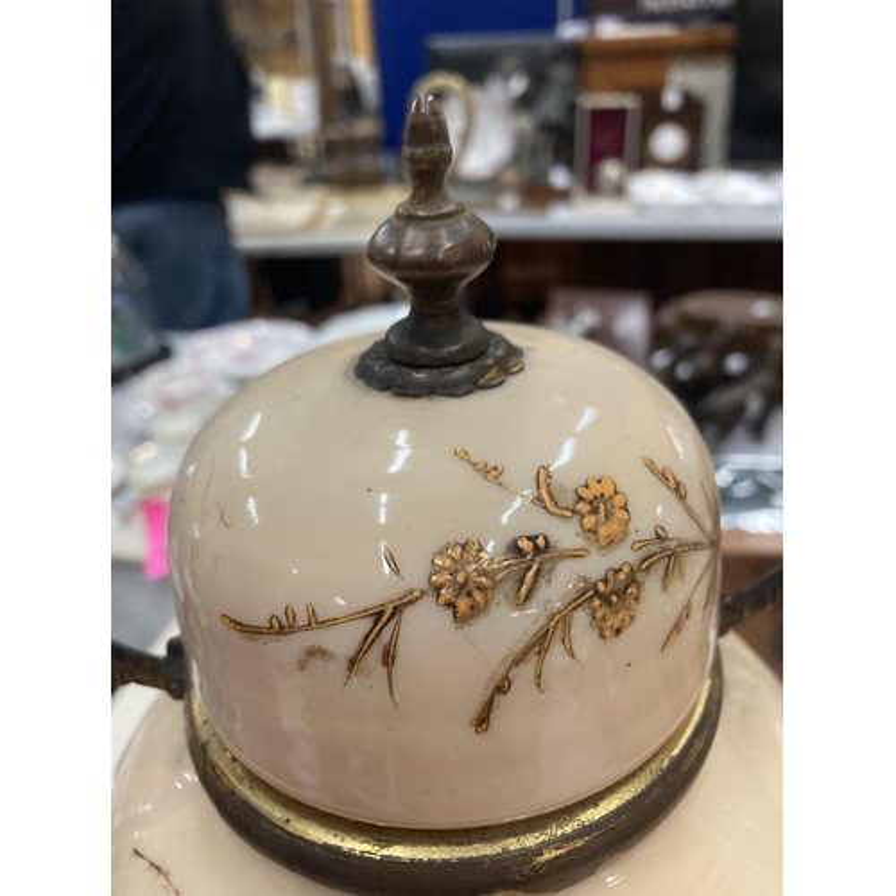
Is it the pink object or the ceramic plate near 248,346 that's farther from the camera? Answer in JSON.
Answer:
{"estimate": "ceramic plate"}
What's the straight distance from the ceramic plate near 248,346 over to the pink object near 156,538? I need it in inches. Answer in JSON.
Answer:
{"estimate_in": 11.4}
